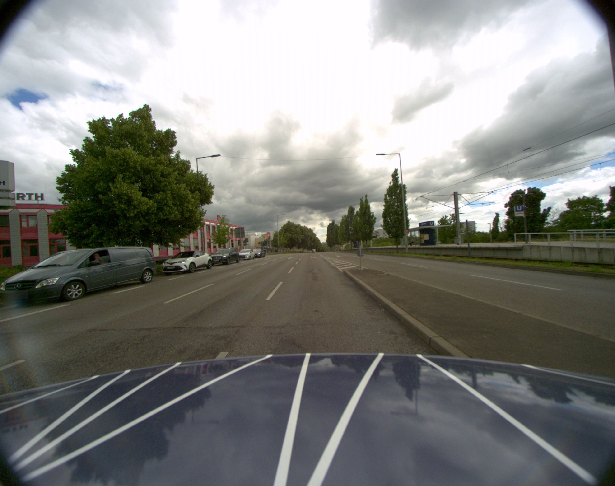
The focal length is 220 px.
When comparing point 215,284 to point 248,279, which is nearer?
point 215,284

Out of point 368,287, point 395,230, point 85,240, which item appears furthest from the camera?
point 395,230

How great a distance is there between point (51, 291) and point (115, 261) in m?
2.36

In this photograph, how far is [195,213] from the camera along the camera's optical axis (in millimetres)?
16068

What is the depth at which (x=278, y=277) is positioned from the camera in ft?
37.6

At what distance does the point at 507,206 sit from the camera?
42.2m

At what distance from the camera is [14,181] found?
15.7m

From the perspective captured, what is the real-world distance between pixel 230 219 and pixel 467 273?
53444mm

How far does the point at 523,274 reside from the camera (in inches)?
374

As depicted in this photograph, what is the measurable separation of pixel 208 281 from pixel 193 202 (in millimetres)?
7410

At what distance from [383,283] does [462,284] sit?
2.89 m

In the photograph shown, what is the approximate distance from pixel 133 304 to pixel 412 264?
1531 cm

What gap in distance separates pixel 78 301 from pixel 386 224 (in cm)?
2614

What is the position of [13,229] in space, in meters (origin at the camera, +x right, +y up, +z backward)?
(-32.94, 1.80, -24.07)

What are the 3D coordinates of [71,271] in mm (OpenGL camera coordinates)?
(-8114, -879, -7378)

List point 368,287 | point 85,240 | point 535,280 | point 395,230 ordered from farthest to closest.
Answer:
1. point 395,230
2. point 85,240
3. point 535,280
4. point 368,287

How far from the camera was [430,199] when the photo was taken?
25.6m

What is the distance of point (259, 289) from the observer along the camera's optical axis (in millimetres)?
8416

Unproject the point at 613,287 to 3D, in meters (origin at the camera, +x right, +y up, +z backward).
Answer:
(9.61, -1.31, -6.80)

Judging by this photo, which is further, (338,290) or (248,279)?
(248,279)

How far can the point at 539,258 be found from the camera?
51.4 feet

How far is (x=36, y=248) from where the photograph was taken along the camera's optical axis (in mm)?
26053

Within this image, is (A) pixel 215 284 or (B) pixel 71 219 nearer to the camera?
(A) pixel 215 284
